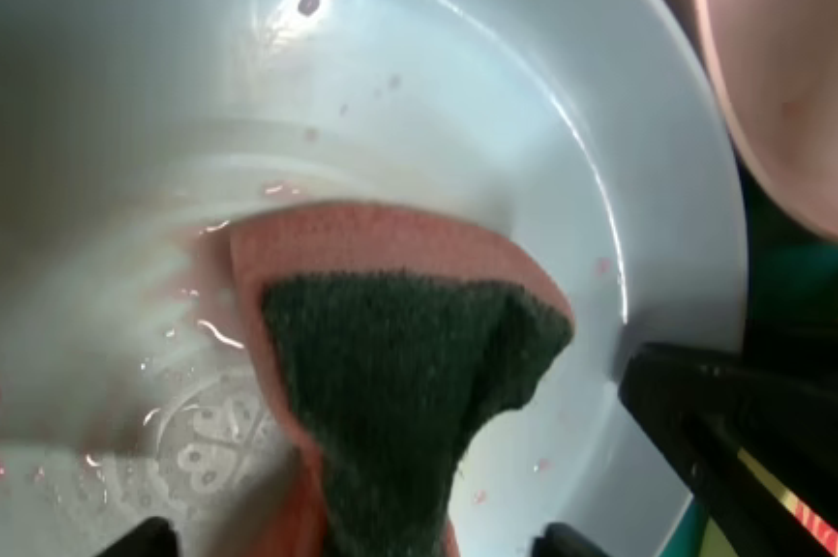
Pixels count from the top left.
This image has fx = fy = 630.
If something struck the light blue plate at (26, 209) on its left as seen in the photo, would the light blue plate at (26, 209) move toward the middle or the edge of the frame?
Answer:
The middle
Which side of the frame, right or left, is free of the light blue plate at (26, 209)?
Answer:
Right
